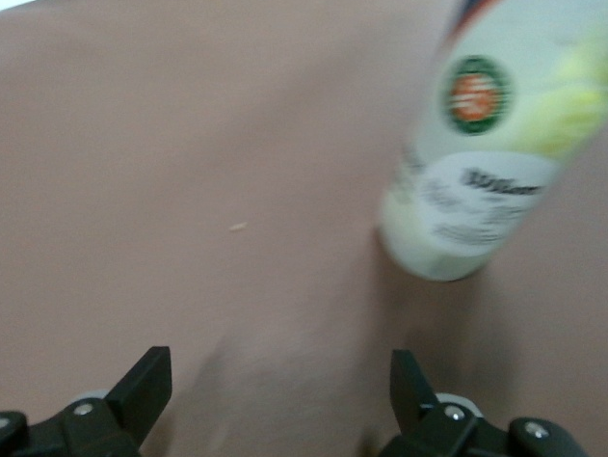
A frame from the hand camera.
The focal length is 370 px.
Looking through the camera, the spot at pixel (x=29, y=71) is about 316 mm away.
Looking through the camera, the spot at pixel (x=217, y=260) is about 219 mm away.
Looking through the camera, the spot at pixel (x=161, y=357) is about 140 mm away.
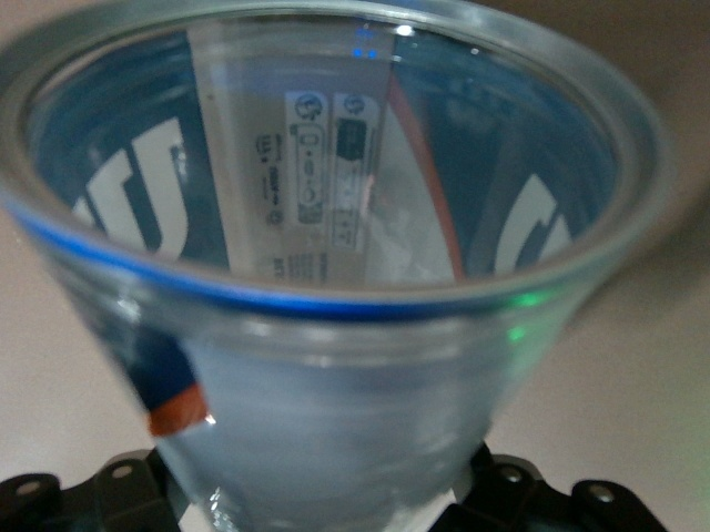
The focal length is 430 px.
Looking through the camera, the spot at pixel (x=689, y=369) is about 137 mm away.
Looking through the camera, the spot at pixel (x=347, y=18) is about 113 mm away.
Looking through the camera, the spot at pixel (x=128, y=313) is about 136 mm away.
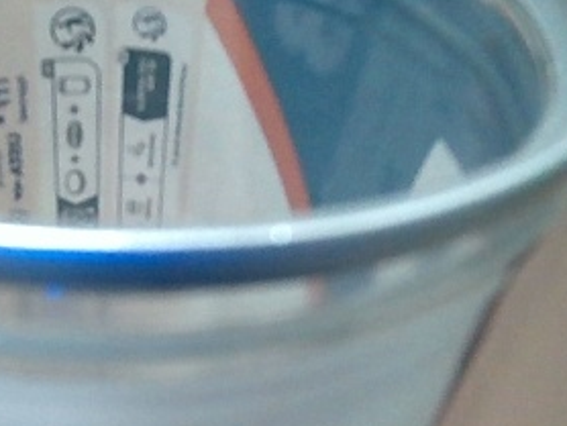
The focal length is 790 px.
Looking through the camera, the spot at pixel (x=292, y=394) is about 72 mm away.
Looking through the camera, the spot at pixel (x=551, y=233) is about 307 mm away.
Looking through the camera, the spot at pixel (x=559, y=369) is about 293 mm away.
